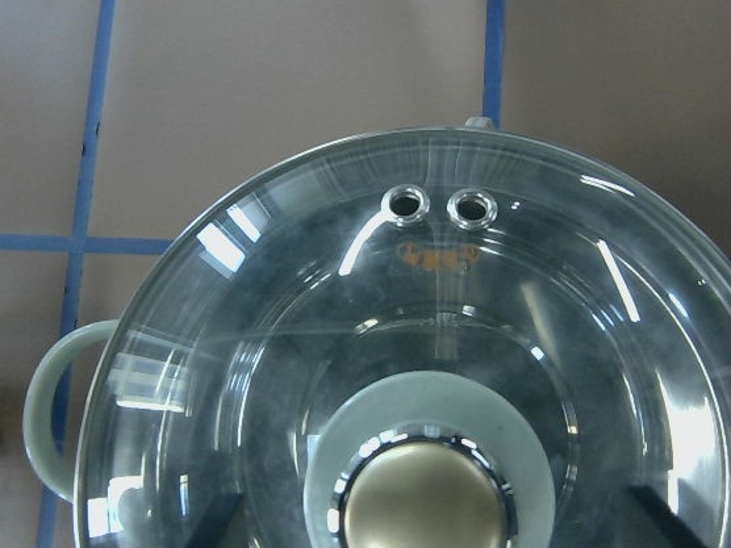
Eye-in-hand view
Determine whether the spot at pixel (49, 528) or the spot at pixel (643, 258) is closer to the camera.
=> the spot at pixel (643, 258)
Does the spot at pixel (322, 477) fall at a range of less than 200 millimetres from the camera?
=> yep
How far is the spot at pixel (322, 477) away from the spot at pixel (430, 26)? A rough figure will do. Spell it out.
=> two hundred ninety millimetres
